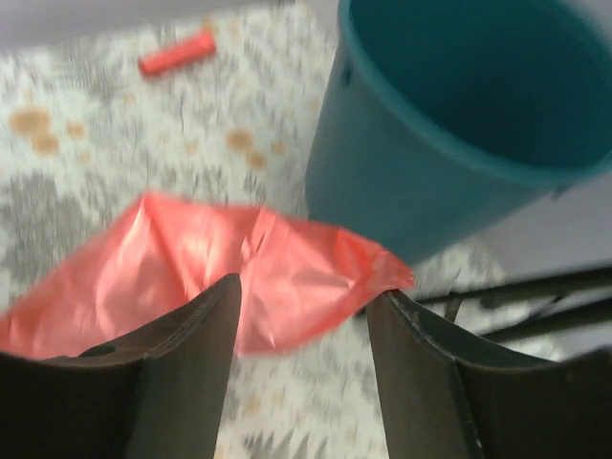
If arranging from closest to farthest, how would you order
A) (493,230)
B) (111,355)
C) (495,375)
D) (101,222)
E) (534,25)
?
(495,375) < (111,355) < (534,25) < (101,222) < (493,230)

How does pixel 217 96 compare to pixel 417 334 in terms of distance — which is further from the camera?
pixel 217 96

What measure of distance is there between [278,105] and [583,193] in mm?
412

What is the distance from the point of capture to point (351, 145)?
0.30 meters

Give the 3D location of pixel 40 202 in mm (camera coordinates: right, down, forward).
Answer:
(-312, -37, 437)

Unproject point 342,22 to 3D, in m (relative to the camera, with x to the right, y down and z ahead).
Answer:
(0.025, -0.145, 0.257)

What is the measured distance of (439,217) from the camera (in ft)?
1.02

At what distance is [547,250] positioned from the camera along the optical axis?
475mm

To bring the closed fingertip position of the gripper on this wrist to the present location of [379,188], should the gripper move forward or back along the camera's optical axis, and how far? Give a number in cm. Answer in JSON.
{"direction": "forward", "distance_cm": 16.3}

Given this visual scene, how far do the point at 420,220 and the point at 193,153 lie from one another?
1.065ft

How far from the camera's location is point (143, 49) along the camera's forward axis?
0.56m

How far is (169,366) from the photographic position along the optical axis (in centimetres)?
7.3

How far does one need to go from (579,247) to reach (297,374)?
14.27 inches

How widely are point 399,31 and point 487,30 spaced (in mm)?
87

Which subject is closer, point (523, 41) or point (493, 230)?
point (523, 41)

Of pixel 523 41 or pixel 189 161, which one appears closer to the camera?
pixel 523 41

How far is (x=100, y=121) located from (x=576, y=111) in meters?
0.54

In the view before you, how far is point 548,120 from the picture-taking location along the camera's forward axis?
1.169 feet

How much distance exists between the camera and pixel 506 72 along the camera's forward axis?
1.259ft

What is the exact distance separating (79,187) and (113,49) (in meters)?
0.24

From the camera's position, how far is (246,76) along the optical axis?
0.58 metres

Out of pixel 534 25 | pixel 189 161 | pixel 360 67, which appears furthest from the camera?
pixel 189 161

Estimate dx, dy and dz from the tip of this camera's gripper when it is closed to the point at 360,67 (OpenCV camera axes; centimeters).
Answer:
(3.7, -12.6, 9.2)

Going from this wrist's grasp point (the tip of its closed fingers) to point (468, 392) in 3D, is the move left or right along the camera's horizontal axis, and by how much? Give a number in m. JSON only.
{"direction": "right", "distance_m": 0.026}

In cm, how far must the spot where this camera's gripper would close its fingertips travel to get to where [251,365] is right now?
29.7

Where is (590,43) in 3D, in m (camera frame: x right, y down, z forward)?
(0.246, -0.165, 0.322)

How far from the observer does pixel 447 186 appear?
26.5 centimetres
